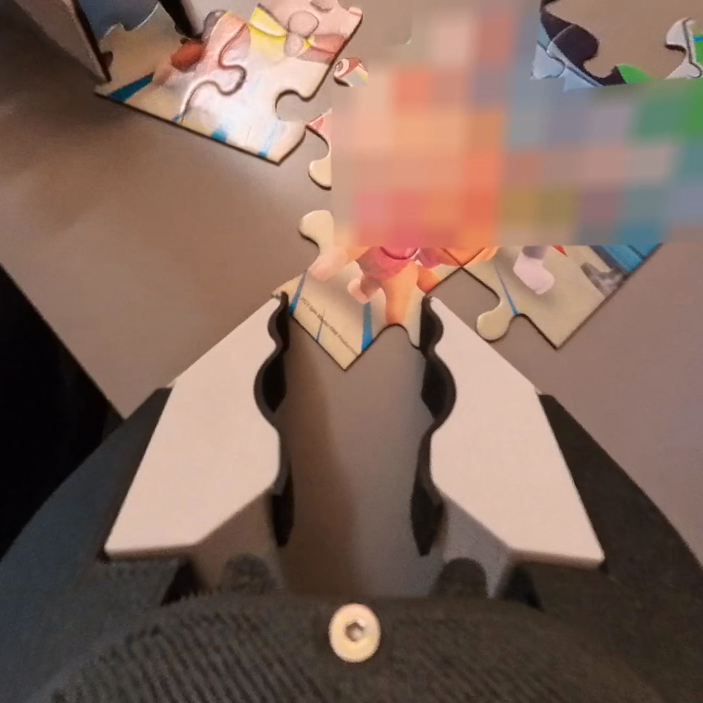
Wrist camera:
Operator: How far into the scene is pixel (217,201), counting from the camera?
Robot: It's roughly 16.8 cm from the lens.
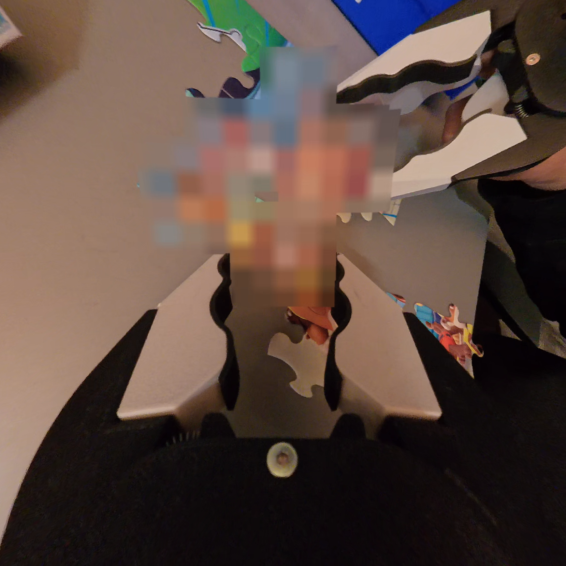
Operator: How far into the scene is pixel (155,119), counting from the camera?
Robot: It's roughly 16.2 cm from the lens.
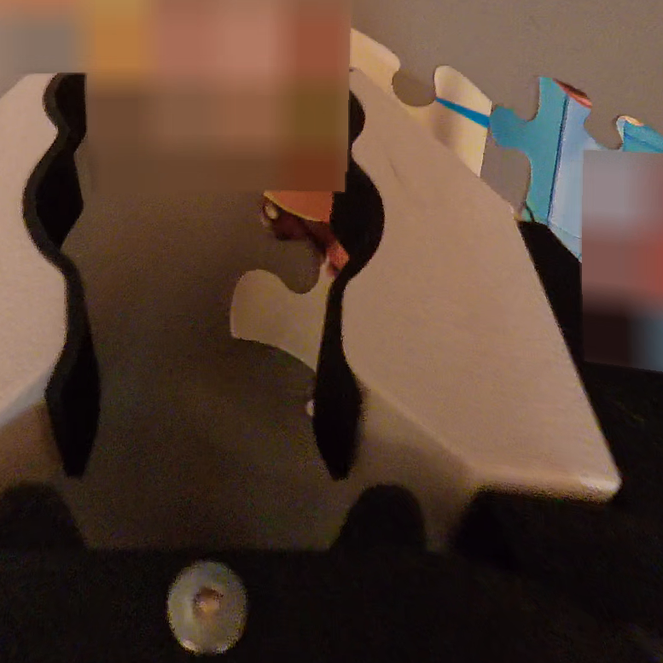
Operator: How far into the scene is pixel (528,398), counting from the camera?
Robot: It's roughly 7.8 cm from the lens.
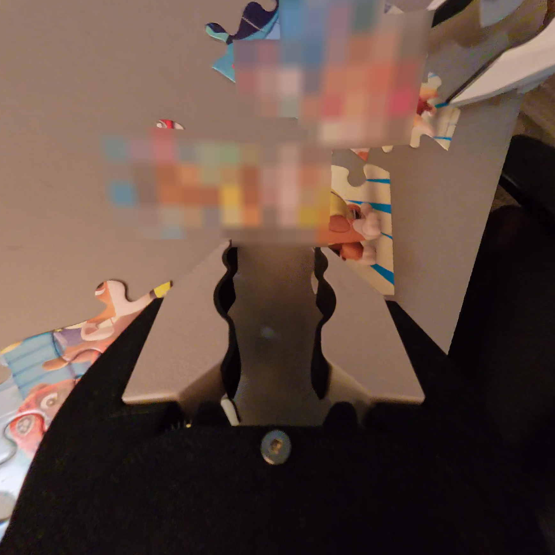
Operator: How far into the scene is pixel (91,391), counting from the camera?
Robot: It's roughly 6.5 cm from the lens.
